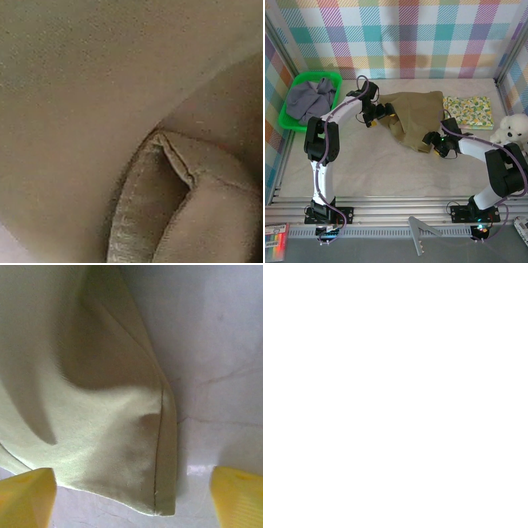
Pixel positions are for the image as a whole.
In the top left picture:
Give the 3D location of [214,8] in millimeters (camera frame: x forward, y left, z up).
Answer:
(138, -21, 31)

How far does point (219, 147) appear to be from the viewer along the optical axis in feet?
0.50

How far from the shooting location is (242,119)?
5.98 inches

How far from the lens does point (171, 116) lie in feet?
0.48

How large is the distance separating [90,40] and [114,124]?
0.075 ft

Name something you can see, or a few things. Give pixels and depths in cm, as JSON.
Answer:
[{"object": "olive-brown skirt", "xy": [39, 23], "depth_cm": 12.8}]

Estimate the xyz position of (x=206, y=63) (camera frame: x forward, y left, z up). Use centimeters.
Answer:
(14.3, -2.0, 1.8)

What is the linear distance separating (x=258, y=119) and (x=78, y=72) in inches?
2.15

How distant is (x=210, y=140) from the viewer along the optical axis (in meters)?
0.15

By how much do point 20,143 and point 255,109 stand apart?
0.07m

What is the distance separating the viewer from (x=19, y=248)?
14.9cm

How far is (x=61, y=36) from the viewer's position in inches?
5.13

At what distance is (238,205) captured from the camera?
144 millimetres

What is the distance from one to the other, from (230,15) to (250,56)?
1.4cm

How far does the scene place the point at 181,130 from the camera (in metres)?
0.15
